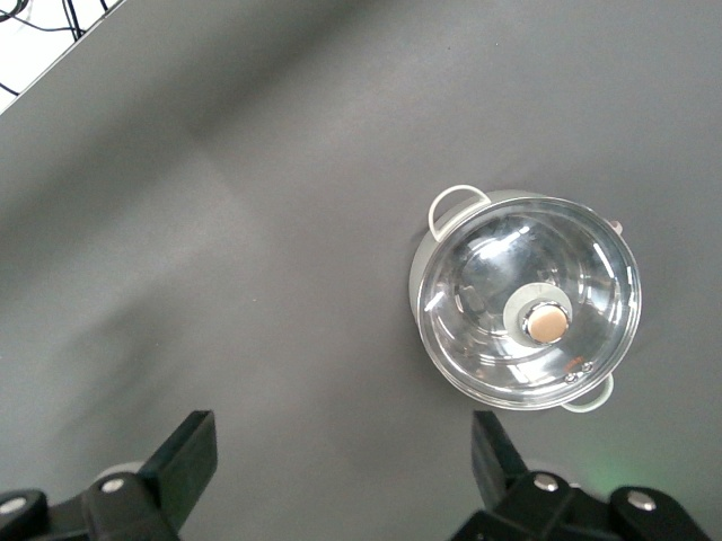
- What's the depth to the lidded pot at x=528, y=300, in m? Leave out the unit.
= 0.427
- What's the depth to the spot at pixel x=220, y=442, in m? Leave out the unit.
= 0.660
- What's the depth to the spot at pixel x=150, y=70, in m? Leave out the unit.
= 0.568
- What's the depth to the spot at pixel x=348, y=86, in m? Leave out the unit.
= 0.561
